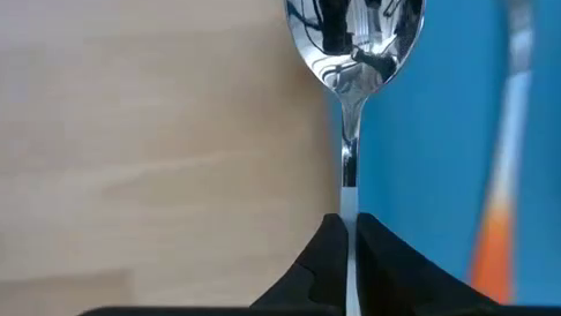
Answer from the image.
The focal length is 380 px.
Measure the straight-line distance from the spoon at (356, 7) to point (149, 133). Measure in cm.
About 10.1 cm.

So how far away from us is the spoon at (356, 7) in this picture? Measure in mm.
About 95 mm.

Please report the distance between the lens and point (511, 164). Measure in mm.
About 160 mm.

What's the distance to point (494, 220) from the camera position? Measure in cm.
About 16.5 cm.

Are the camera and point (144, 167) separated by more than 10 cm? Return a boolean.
True

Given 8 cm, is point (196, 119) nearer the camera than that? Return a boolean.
False

